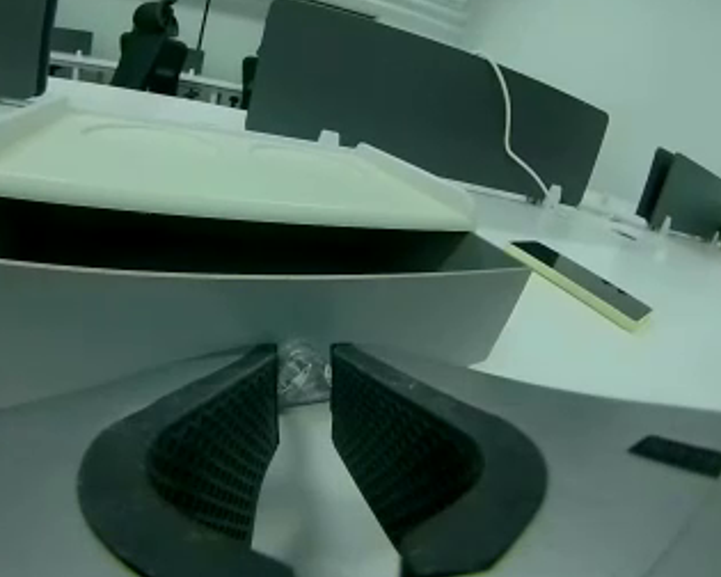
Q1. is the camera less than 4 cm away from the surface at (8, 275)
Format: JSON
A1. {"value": false}

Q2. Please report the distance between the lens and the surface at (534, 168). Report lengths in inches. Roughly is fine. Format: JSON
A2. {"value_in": 27}

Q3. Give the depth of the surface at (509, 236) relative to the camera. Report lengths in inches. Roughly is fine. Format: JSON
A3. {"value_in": 18}

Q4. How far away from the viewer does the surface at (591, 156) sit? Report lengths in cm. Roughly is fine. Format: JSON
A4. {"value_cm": 72}

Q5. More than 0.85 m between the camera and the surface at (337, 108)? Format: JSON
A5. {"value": false}

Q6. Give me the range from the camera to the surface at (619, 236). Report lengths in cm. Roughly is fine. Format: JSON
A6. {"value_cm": 70}

